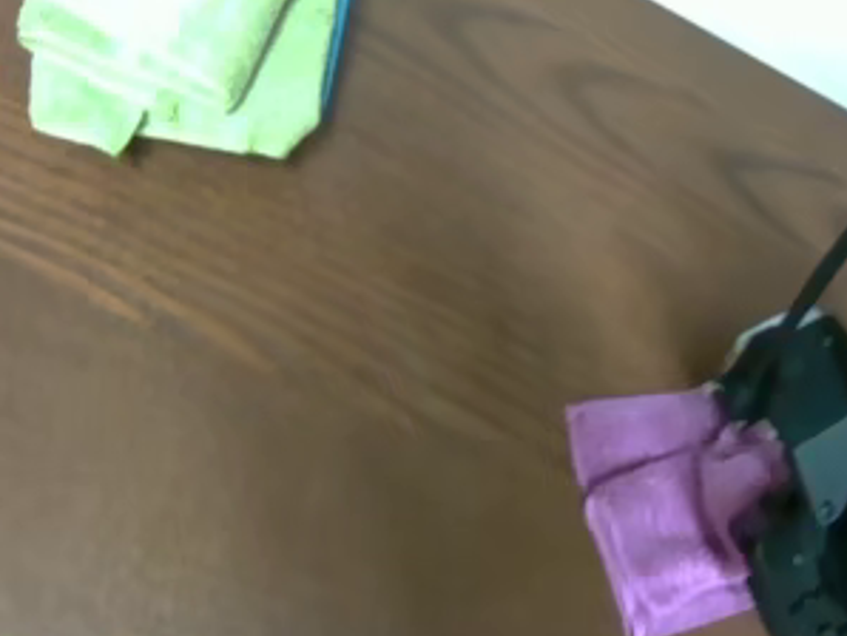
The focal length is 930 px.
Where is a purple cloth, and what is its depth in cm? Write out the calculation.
Location: (677, 472)
Endpoints: (664, 396), (715, 620)
Size in pixels = √((715 - 664)² + (620 - 396)²) = 230 px
Real size ≈ 12.2 cm
Depth = focal length · real size / size in pixels = 930 · 12.2 / 230 = 49.3 cm
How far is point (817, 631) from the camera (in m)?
0.348
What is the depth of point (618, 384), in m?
0.507
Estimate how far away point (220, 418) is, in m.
0.416
